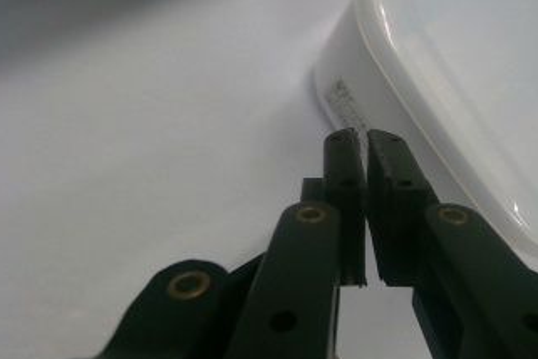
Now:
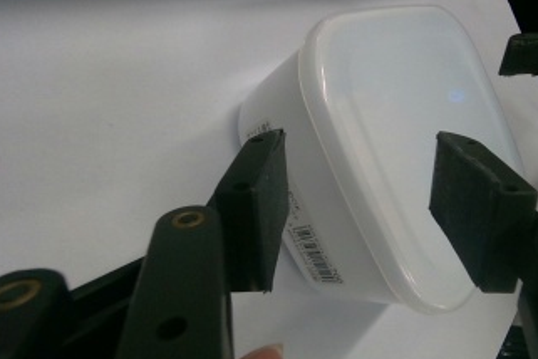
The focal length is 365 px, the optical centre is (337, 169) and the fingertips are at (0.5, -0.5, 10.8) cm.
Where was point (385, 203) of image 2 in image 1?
[482, 145]
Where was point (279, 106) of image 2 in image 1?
[347, 60]
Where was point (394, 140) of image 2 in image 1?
[484, 68]
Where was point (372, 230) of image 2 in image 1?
[471, 177]
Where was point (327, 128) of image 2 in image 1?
[400, 73]
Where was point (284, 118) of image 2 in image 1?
[354, 72]
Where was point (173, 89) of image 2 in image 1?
[249, 67]
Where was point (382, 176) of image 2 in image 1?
[474, 115]
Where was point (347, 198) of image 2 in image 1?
[437, 146]
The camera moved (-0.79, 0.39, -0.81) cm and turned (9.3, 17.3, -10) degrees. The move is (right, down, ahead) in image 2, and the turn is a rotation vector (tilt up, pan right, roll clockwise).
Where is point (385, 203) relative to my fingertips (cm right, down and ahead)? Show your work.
In image 1: (482, 145)
Lens distortion: small
Corrected for the turn = (482, 145) rotated by (-9.3, -17.3, 10) degrees = (363, 219)
Shift in x = 363 − 385 = -22 px
Pixels from centre = 363 − 337 = 26 px
Depth = (focal length × move right − pixels from centre × move ahead) / shift = (365 × (-0.79) − 26 × (-0.81)) / (-22) = (-288.35 − (-21.06)) / (-22) = -267.29 / (-22) = 12.1 cm
Right of the camera = (x − centre x) × depth / focal length = (385 − 337) × 12.1 / 365 = 1.6 cm
Down from the camera = (y − centre y) × depth / focal length = (203 − 169) × 12.1 / 365 = 1.1 cm
Offset = (right, down, depth) − fingertips = (1.6, 1.1, 12.1) − (0.5, -0.5, 10.8) = (1.1, 1.6, 1.3) cm
Between the fingers? no
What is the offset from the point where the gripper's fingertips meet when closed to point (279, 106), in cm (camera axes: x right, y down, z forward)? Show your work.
In image 1: (347, 60)
Lens distortion: small
Corrected for the turn = (347, 60) rotated by (-9.3, -17.3, 10) degrees = (250, 114)
Shift in x = 250 − 279 = -29 px
Pixels from centre = 250 − 337 = -87 px
Depth = (focal length × move right − pixels from centre × move ahead) / shift = (365 × (-0.79) − (-87) × (-0.81)) / (-29) = (-288.35 − 70.47) / (-29) = -358.82 / (-29) = 12.4 cm
Right of the camera = (x − centre x) × depth / focal length = (279 − 337) × 12.4 / 365 = -2.0 cm
Down from the camera = (y − centre y) × depth / focal length = (106 − 169) × 12.4 / 365 = -2.1 cm
Offset = (right, down, depth) − fingertips = (-2.0, -2.1, 12.4) − (0.5, -0.5, 10.8) = (-2.5, -1.6, 1.6) cm
Between the fingers? no
